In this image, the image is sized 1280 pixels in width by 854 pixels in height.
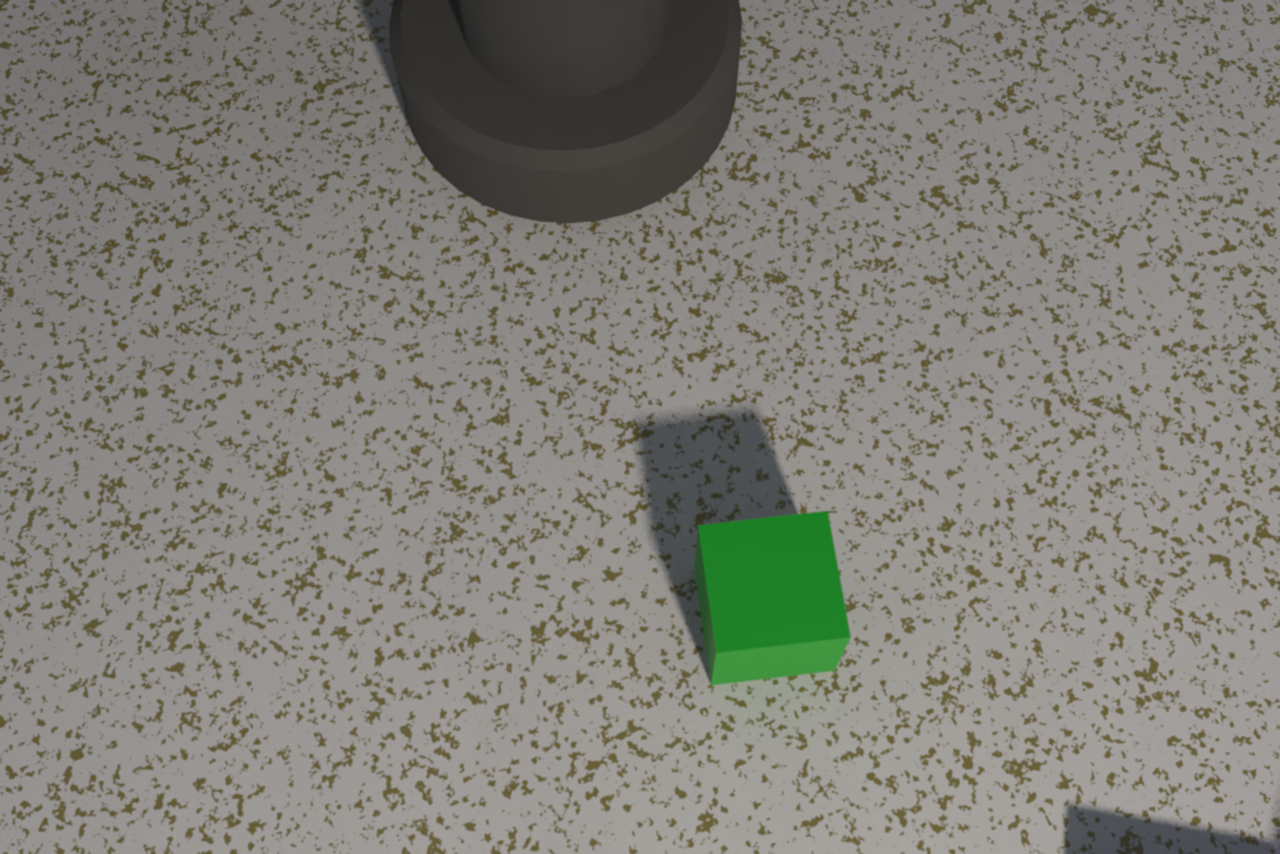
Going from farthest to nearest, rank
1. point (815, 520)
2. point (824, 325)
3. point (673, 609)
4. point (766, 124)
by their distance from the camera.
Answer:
point (766, 124), point (824, 325), point (673, 609), point (815, 520)

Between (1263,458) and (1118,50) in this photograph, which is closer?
(1263,458)

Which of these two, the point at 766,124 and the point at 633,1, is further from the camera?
the point at 766,124

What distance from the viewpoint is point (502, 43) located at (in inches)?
15.25

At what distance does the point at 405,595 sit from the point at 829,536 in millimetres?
113

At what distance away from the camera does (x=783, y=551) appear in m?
0.351

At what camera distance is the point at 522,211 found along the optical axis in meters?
0.419

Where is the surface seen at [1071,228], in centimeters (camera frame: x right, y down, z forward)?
(12.7, -5.8, 42.5)

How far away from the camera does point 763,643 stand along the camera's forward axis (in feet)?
1.123

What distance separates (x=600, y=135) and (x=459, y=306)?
0.210ft

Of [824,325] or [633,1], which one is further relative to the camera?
[824,325]

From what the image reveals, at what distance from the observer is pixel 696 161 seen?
0.423 metres

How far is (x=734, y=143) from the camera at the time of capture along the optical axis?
438mm

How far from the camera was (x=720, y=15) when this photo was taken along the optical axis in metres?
0.414

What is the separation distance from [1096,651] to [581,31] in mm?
209

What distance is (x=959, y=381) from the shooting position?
405mm

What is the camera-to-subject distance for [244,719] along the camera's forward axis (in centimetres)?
36.8

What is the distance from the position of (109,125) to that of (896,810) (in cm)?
30.5

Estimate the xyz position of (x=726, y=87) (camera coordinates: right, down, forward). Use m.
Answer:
(0.025, -0.097, 0.411)

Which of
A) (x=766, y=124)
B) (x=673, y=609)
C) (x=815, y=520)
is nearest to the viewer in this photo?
(x=815, y=520)

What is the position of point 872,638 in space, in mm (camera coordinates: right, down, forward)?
(60, 55, 376)

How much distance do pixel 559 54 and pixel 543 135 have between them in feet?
0.076
